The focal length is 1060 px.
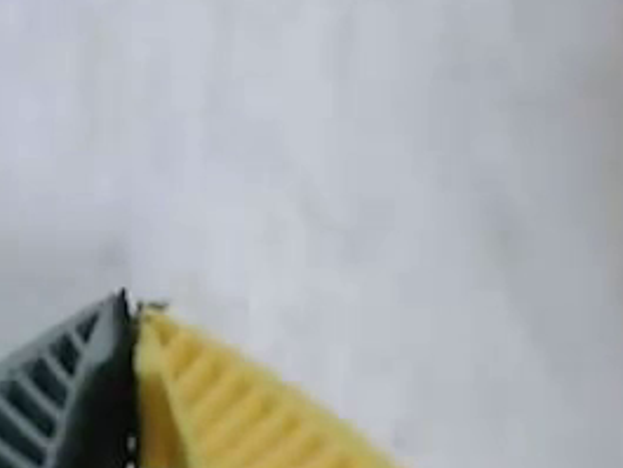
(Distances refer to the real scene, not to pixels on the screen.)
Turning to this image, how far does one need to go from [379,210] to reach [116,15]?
0.05 m

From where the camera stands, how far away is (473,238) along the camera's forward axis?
0.15 meters

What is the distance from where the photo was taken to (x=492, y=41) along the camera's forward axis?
0.485ft

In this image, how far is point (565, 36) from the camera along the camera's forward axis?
148 mm

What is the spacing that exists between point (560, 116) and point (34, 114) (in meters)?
0.07

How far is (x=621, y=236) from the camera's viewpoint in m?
0.15

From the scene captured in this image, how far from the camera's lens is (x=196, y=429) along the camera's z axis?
109 millimetres

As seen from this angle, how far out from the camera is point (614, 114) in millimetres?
148

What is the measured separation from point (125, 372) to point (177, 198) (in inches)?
1.28

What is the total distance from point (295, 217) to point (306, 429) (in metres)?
0.04

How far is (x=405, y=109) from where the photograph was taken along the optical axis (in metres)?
0.15

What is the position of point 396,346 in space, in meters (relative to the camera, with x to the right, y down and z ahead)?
(0.011, 0.015, 0.145)

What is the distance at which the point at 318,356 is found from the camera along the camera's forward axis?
0.475 ft

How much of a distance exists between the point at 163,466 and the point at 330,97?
0.06 meters

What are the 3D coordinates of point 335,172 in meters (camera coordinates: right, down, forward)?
(0.003, -0.008, 0.146)

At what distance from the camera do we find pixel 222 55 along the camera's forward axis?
14.7 centimetres

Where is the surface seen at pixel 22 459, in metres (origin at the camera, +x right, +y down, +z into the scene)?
(-0.028, 0.022, 0.103)

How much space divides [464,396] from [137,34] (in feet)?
0.22
